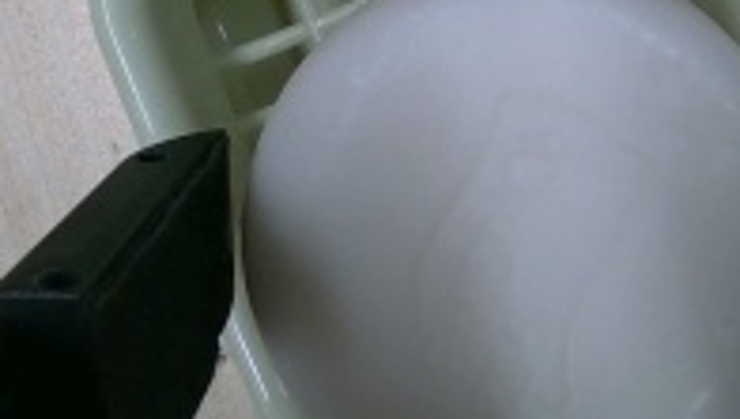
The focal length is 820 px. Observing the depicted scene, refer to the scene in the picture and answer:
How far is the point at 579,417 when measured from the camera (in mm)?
74

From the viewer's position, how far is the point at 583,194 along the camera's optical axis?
0.069 meters

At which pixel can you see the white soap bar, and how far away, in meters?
[530,235], 0.071 meters

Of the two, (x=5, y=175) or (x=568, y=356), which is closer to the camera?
(x=568, y=356)

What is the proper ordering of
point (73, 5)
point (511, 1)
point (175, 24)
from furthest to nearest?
point (73, 5), point (175, 24), point (511, 1)

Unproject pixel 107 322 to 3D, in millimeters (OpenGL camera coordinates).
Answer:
(-20, -8, -65)

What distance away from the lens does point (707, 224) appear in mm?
69

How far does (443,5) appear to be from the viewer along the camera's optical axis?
6.9 cm

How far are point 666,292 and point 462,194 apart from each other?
0.020 meters

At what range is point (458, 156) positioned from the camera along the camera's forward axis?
0.070 meters

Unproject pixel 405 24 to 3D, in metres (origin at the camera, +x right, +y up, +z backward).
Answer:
(0.003, 0.016, -0.070)

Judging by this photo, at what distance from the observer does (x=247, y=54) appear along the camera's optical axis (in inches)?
4.78

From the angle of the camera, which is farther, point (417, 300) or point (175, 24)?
point (175, 24)

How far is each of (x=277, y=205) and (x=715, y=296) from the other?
0.040m

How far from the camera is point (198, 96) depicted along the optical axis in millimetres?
112

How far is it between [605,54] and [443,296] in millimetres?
25

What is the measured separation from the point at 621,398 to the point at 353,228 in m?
0.028

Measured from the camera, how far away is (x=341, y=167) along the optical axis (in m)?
0.072
